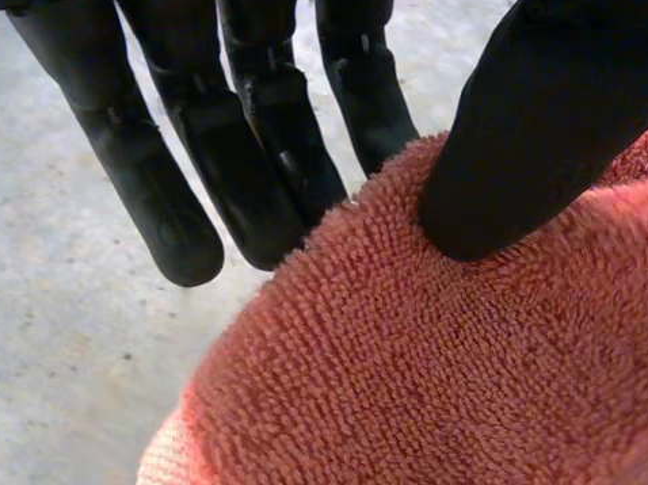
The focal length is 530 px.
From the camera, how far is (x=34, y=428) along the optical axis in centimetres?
56.5

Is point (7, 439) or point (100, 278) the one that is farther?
point (100, 278)

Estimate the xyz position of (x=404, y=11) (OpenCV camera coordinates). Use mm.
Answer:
(126, -359, 845)

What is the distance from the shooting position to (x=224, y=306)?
613 mm

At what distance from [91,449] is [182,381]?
4.50 inches

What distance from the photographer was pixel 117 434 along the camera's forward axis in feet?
1.810

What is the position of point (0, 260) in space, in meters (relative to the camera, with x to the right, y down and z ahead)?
(-0.416, 0.024, 0.687)

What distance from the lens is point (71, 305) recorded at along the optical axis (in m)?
0.639

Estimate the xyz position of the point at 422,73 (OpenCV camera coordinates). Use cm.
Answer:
(14.1, -24.1, 77.3)

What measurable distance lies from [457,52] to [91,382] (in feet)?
2.163

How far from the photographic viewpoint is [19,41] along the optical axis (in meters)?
0.919

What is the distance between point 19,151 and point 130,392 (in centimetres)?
43.1

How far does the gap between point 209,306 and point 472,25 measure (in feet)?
1.877

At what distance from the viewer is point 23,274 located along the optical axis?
2.205 feet

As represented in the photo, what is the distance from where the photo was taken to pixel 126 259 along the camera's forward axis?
26.15 inches

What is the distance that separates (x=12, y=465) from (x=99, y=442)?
0.310 feet

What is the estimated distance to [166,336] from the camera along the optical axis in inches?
23.76

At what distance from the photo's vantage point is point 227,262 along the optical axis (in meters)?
0.645
